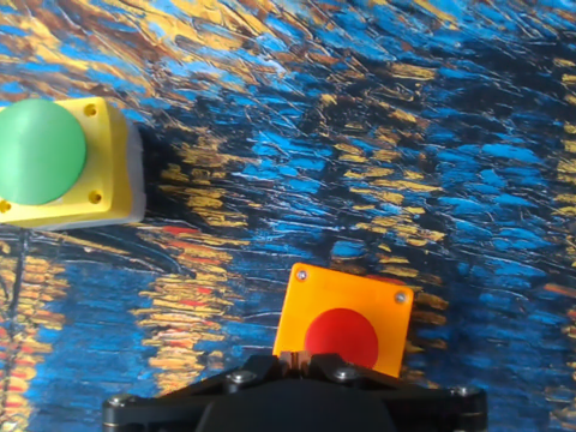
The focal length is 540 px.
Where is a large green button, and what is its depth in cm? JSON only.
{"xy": [33, 137], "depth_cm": 29.8}
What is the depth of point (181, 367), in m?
0.367
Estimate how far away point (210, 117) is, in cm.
38.9
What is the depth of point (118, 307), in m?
0.372
